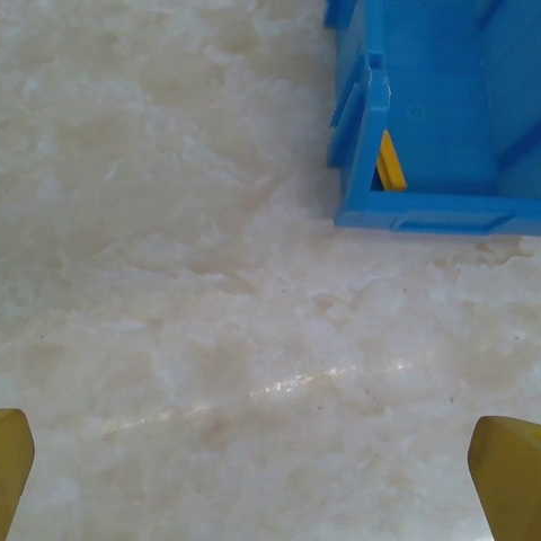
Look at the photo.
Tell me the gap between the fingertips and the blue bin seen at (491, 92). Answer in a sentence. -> I estimate 39cm.
